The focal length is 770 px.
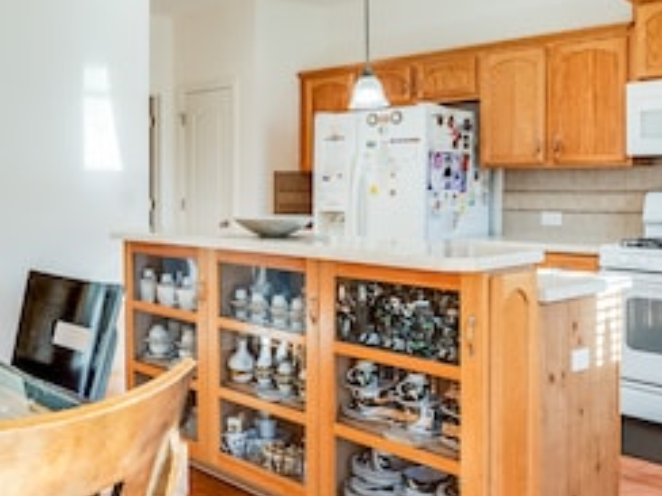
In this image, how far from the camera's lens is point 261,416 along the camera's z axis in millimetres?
3182

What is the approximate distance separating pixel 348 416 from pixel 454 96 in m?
2.91

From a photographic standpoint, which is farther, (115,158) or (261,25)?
(261,25)

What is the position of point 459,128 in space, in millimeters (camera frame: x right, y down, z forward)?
(770, -774, 5064)

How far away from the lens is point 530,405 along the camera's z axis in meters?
2.61

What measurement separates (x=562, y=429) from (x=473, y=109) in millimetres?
2938

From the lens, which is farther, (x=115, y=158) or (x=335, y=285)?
(x=115, y=158)

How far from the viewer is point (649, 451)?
4.01m

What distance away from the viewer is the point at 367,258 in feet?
8.36

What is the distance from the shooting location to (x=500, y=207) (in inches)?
212

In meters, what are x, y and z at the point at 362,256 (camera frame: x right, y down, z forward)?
(0.08, 0.02, 2.57)

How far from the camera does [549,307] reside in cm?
266

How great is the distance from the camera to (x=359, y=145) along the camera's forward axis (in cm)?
516

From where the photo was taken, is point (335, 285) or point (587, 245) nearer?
point (335, 285)

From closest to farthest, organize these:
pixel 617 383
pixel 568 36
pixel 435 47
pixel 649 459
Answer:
pixel 617 383, pixel 649 459, pixel 568 36, pixel 435 47

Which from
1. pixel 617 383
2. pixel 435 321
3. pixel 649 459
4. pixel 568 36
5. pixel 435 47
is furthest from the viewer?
pixel 435 47

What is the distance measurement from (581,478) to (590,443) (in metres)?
0.12

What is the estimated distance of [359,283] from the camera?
109 inches

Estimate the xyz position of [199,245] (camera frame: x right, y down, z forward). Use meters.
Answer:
(-0.55, -0.01, 3.14)

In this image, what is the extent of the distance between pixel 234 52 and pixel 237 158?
81 cm

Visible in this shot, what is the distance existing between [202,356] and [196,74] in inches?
131

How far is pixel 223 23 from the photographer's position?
5750mm

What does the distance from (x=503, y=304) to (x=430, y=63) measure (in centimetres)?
314
